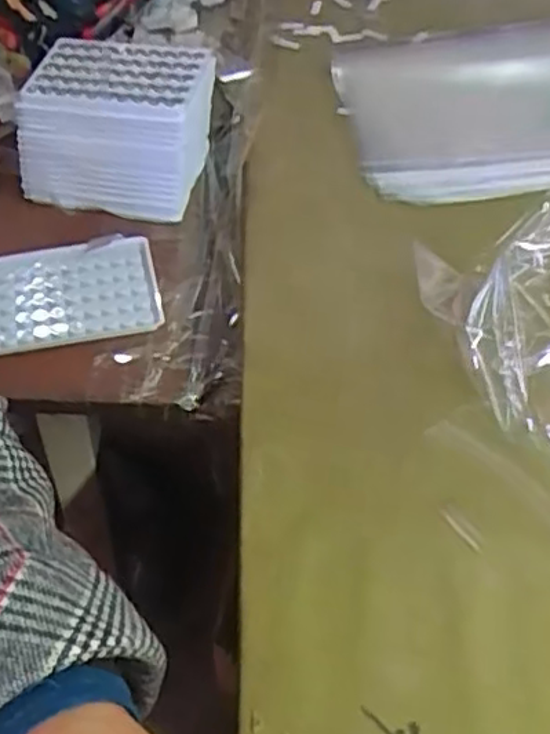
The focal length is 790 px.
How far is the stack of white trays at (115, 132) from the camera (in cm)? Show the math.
Edge pixels: (15, 130), (210, 130)
True span ~ 14.8 cm
Apparent span = 210 - 15 = 195 px
Distance from the camera = focal length * true span / apparent span = 790 * 14.8 / 195 = 60.0 cm
